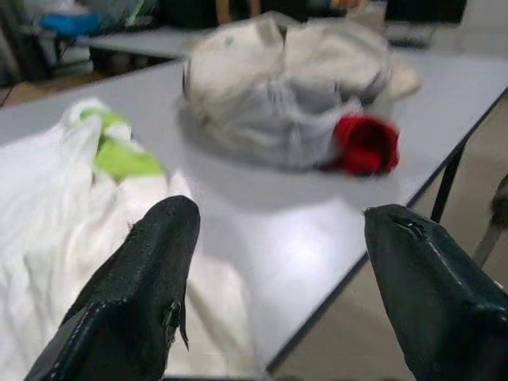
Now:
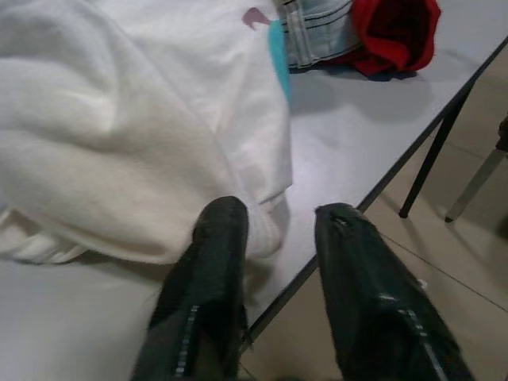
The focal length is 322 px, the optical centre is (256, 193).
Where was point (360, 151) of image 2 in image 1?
[347, 234]
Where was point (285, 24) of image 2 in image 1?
[287, 142]
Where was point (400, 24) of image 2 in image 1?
[370, 140]
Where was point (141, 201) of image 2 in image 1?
hidden
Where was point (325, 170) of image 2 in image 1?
[320, 249]
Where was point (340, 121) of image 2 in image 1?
[331, 211]
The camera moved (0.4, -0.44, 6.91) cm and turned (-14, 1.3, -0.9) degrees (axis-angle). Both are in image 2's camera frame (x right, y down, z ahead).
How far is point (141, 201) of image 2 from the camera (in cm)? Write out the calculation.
Same point in image 1: hidden, so can't triangulate
Depth by eye ≈ 11.7 cm
